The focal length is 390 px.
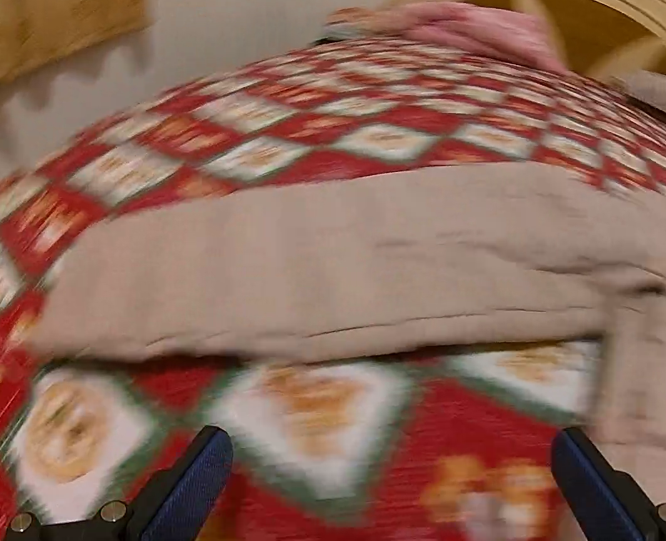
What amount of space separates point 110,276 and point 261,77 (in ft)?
1.737

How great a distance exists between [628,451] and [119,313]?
24.1 centimetres

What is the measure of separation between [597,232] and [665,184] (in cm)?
36.8

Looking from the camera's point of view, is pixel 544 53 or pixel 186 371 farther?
pixel 544 53

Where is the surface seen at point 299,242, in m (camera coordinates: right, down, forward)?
(-0.019, -0.015, 0.215)

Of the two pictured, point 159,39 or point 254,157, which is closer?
point 254,157

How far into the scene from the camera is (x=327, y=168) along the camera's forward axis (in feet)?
1.066

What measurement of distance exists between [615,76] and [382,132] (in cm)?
147.1

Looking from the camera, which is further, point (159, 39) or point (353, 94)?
point (159, 39)

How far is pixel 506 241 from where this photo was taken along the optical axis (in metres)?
0.214

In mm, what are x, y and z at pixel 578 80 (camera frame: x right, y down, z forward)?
(823, -710, 1042)

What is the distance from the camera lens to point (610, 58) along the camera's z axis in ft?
3.627

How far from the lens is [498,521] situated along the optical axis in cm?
11.3

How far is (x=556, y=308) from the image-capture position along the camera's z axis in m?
0.184

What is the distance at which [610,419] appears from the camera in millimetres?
131

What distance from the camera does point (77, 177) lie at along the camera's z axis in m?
0.332

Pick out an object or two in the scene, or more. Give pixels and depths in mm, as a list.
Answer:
- patterned bedspread [72,438]: 135 mm

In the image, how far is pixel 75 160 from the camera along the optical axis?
37.1 centimetres
